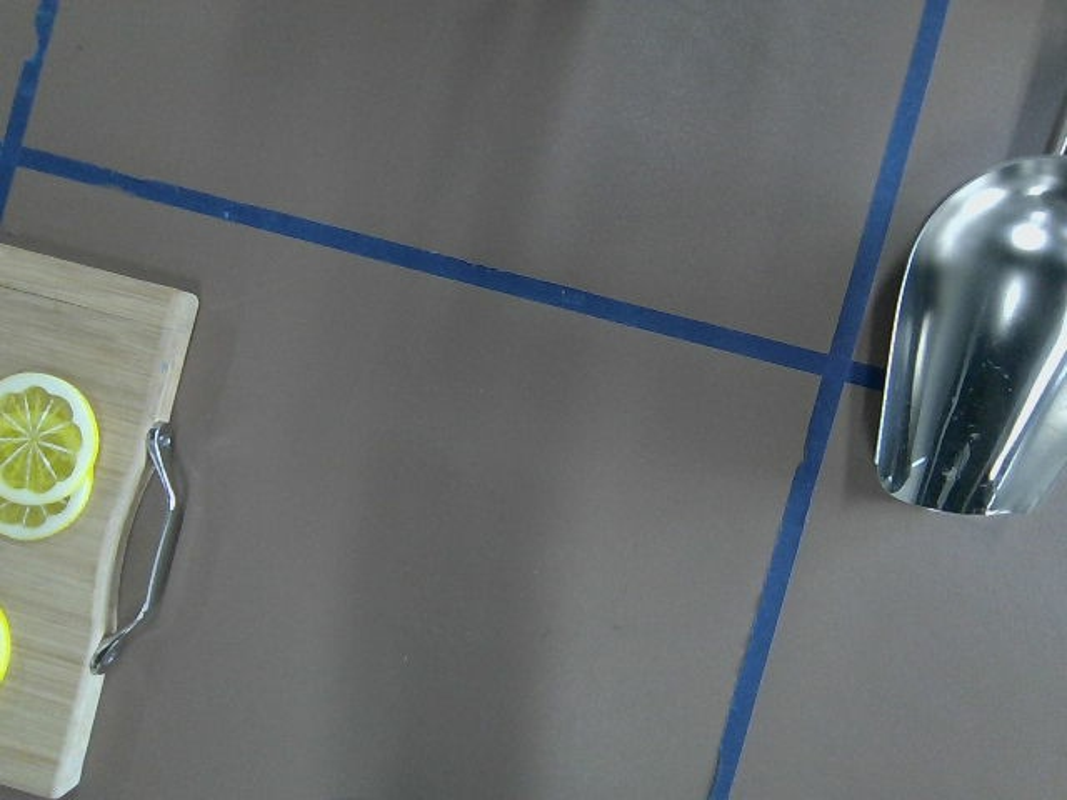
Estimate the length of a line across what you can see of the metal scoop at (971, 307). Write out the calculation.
True size ≈ 13.6 cm
Edges: (971, 182), (971, 514)
Size in the image = 514 − 182 = 332 px
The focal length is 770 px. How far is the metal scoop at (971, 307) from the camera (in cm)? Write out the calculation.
Depth = focal length × true size / size in the image = 770 × 13.6 / 332 = 31.5 cm
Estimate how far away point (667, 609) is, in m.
0.348
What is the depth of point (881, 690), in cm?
34.1
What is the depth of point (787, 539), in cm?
34.4
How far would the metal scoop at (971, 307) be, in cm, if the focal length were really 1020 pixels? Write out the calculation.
Depth = focal length × true size / size in the image = 1020 × 13.6 / 332 = 41.8 cm
